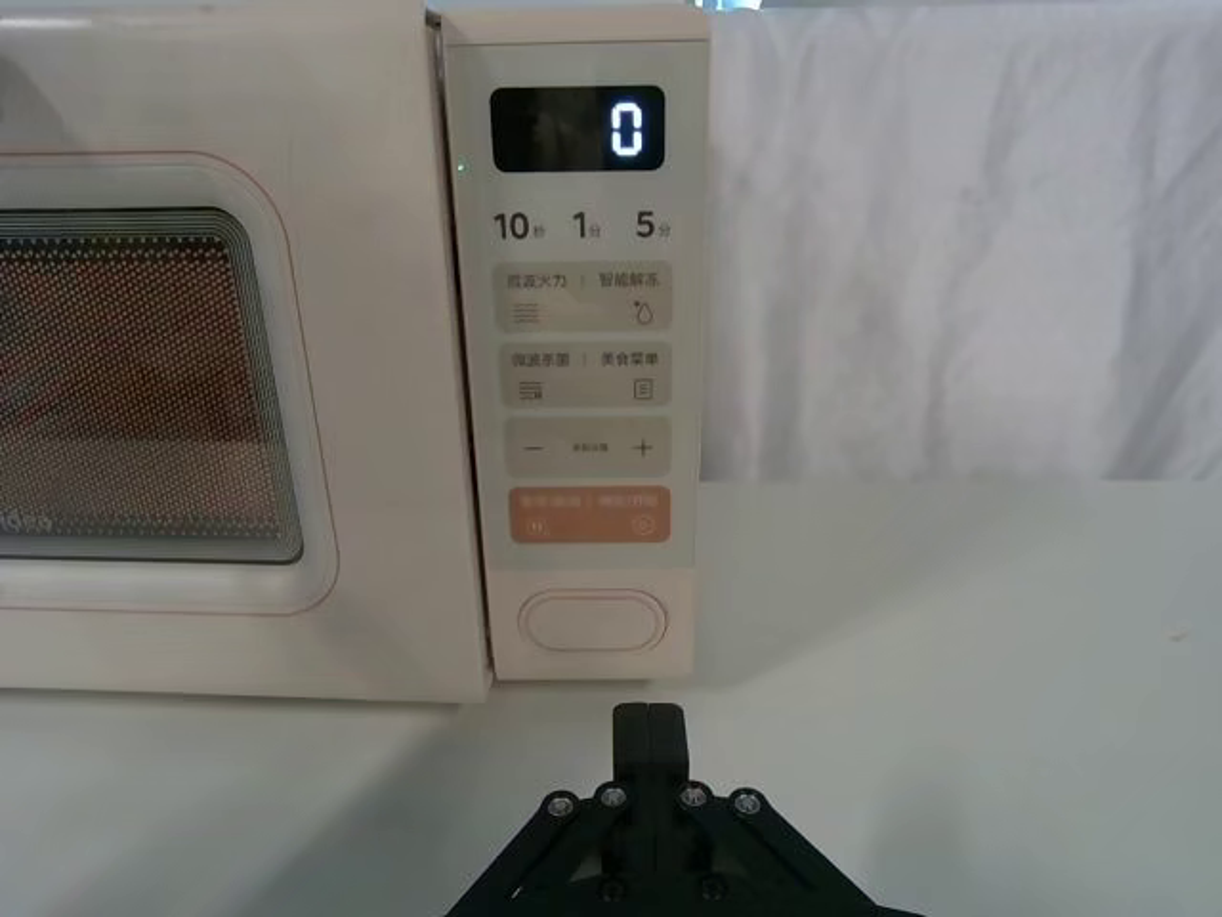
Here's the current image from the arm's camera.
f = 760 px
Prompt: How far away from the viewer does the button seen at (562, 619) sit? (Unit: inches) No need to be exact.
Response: 11 in.

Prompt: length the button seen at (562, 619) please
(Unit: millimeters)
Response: 56 mm.

